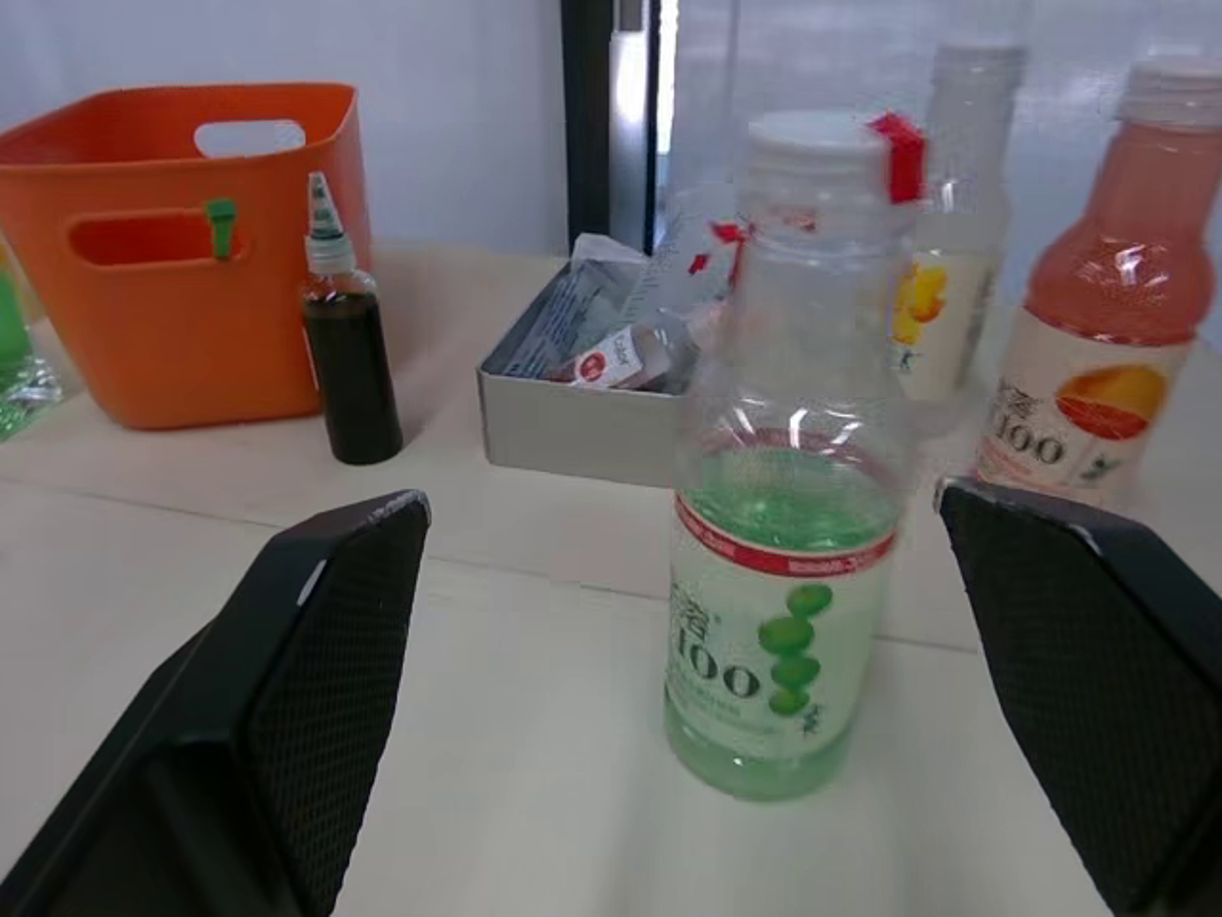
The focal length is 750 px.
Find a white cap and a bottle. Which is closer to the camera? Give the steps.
White cap: pixel (329, 249), depth ≈ 35.5 cm
Bottle: pixel (1121, 287), depth ≈ 28.2 cm
Compare the depths: 28.2 < 35.5
Answer: bottle
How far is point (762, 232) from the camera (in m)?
0.162
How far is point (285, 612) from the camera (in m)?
0.064
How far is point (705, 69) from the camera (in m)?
0.708
